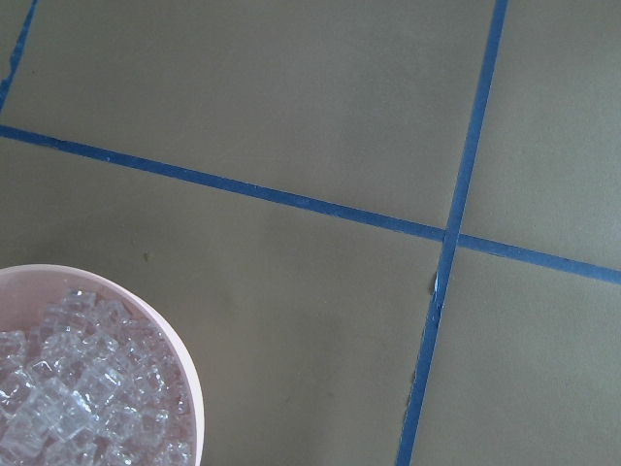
Question: Please report the distance between the lens and the surface at (x=281, y=366). I need it in centimetres. A rough figure will do. Don't use digits.
Answer: thirty-five centimetres

Question: Please report the distance between the lens and the surface at (x=111, y=131). I need it in centimetres. A rough figure will do. Don't use digits.
Answer: thirty-eight centimetres

Question: Please report the distance between the lens and the surface at (x=217, y=200). I need it in centimetres. A rough figure will do. Don't use digits.
Answer: thirty-seven centimetres

Question: Please report the distance between the lens and the surface at (x=367, y=429). I need it in centimetres. A rough figure will do. Don't use digits.
Answer: thirty-four centimetres

Question: Please report the distance between the lens and the surface at (x=493, y=121). I need it in centimetres. A rough figure will do. Don't use digits.
Answer: thirty-seven centimetres

Question: Please report the distance between the lens and the surface at (x=330, y=39). I need it in centimetres. A rough figure will do. Don't use digits.
Answer: thirty-eight centimetres

